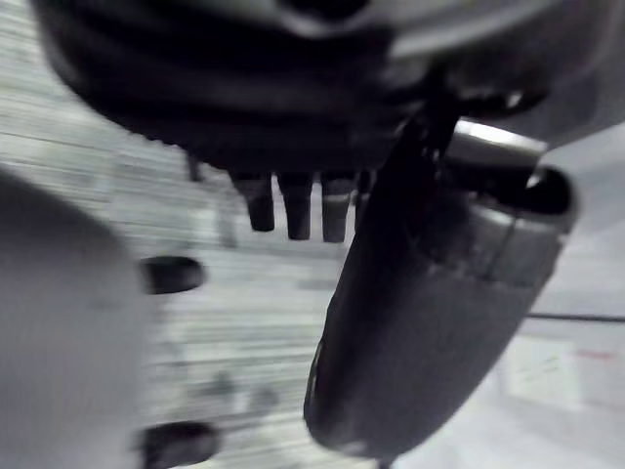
1. please estimate depth for the spot at pixel column 173, row 180
Use m.
The scene depth at the spot at pixel column 173, row 180 is 0.607 m.
2. please estimate depth for the spot at pixel column 44, row 386
Use m.
The scene depth at the spot at pixel column 44, row 386 is 0.063 m.
3. please estimate depth for the spot at pixel column 251, row 356
Use m.
The scene depth at the spot at pixel column 251, row 356 is 0.629 m.
4. please estimate depth for the spot at pixel column 345, row 306
Use m.
The scene depth at the spot at pixel column 345, row 306 is 0.068 m.
5. please estimate depth for the spot at pixel column 238, row 343
Use m.
The scene depth at the spot at pixel column 238, row 343 is 0.620 m.
